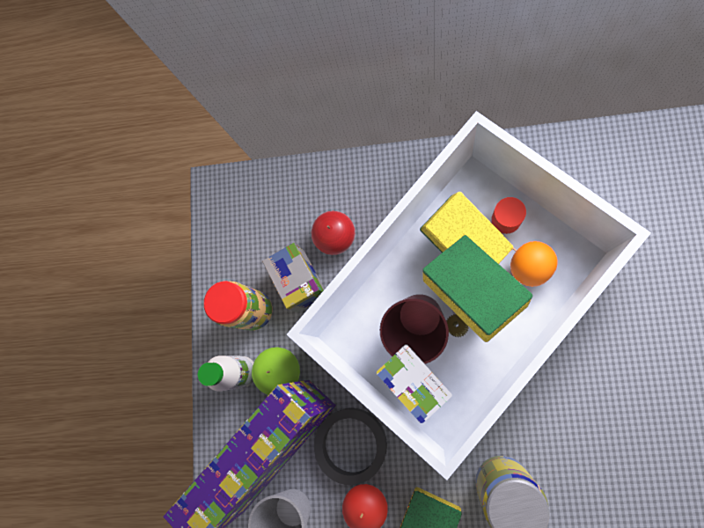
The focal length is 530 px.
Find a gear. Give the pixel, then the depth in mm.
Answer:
(458, 329), 702 mm

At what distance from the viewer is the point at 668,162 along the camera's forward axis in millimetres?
765

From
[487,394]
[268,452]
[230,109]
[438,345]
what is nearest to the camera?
[268,452]

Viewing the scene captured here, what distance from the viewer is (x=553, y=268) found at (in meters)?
0.710

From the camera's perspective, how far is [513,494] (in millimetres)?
588

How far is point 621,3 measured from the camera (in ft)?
2.529

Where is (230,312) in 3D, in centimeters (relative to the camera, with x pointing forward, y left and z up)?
(69.5, 15.9, -6.4)

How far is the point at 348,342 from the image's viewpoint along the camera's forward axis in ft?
2.578

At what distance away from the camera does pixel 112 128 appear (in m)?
1.929

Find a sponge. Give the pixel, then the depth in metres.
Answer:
(462, 223), 0.707 metres

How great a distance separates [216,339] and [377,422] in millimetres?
276

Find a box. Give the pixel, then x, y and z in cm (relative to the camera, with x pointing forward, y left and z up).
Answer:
(252,457), at (61.6, 11.5, -22.3)

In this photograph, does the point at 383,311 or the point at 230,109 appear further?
the point at 230,109

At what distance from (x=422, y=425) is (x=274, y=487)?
0.764 ft

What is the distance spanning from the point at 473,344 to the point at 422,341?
0.250 ft

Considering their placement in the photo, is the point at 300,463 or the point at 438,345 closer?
the point at 438,345

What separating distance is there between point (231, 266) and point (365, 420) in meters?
0.314

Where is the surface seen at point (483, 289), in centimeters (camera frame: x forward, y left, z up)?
(64.1, -15.8, -3.0)

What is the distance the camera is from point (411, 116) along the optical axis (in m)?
1.081

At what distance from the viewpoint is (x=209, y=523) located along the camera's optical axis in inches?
24.03

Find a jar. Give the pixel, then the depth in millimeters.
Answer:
[510, 495], 589 millimeters
